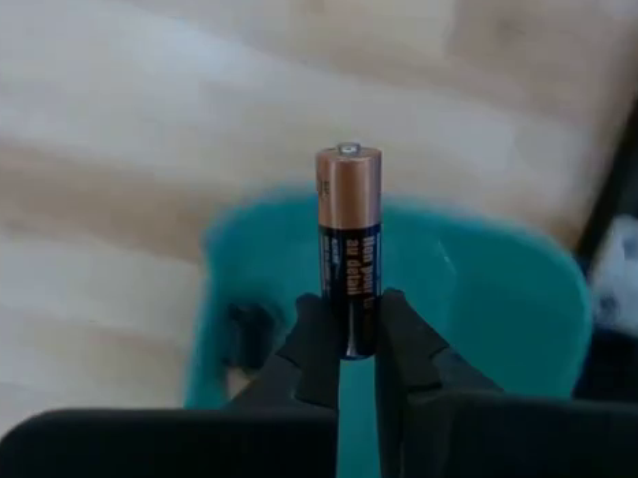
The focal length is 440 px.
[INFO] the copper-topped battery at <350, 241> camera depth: 9.1 cm
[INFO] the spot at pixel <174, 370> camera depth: 23.3 cm
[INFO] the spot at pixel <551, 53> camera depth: 23.1 cm
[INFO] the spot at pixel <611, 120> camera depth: 24.4 cm
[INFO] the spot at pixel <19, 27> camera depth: 18.9 cm
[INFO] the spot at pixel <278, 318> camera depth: 23.3 cm
